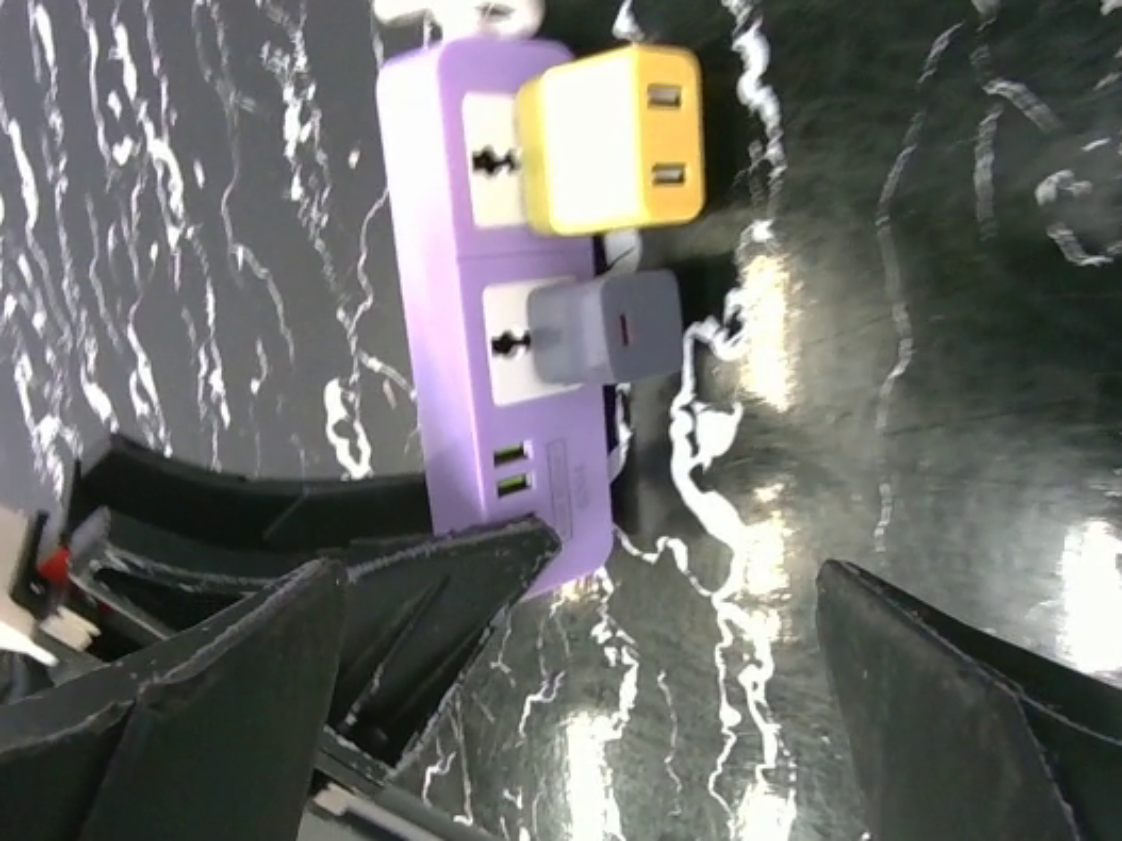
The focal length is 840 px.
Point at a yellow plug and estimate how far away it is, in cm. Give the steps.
Position in the image: (612, 137)
Edges: (513, 144), (702, 135)
Size in pixels = sqrt((702 - 513)^2 + (144 - 135)^2) = 189 px
True size ≈ 5.0 cm
Depth = focal length * true size / size in pixels = 840 * 5.0 / 189 = 22.2 cm
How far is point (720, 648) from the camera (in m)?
0.274
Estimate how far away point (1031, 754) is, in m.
0.076
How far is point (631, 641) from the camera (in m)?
0.296
